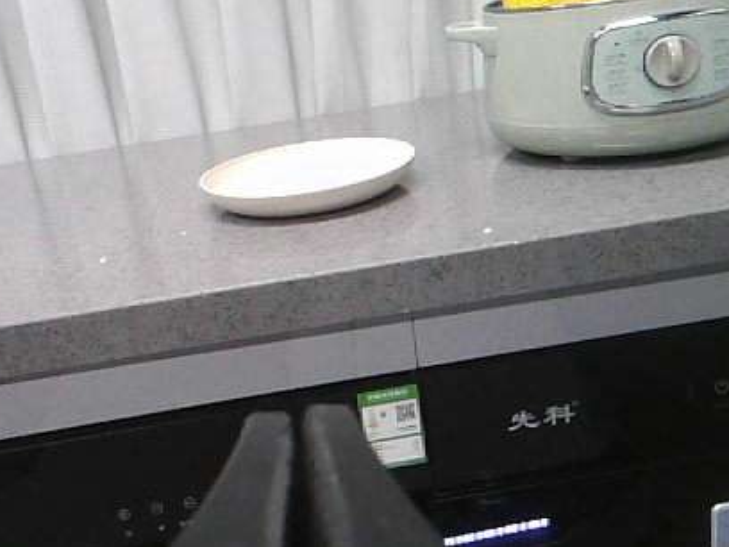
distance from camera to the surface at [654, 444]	707 millimetres
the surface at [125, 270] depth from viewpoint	673 millimetres
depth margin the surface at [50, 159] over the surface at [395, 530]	1076 millimetres
